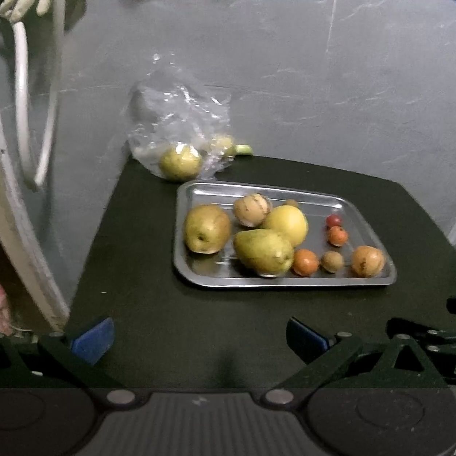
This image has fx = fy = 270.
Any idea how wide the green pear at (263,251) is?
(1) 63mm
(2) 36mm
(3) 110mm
(1)
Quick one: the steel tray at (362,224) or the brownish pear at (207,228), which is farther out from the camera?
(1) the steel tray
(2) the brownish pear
(1)
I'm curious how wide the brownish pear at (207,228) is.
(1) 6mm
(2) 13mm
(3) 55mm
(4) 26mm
(3)
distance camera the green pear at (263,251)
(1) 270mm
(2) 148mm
(1)
